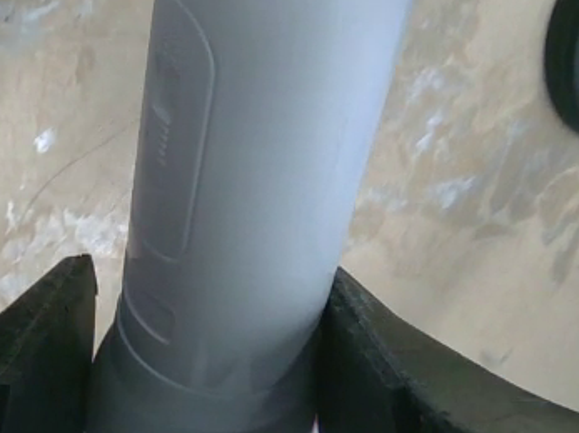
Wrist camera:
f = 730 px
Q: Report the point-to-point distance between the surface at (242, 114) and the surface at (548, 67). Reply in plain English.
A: Roughly 27.1cm.
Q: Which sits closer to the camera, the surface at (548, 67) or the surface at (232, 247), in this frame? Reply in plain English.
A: It's the surface at (232, 247).
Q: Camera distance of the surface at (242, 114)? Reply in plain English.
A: Estimated at 9.0cm.
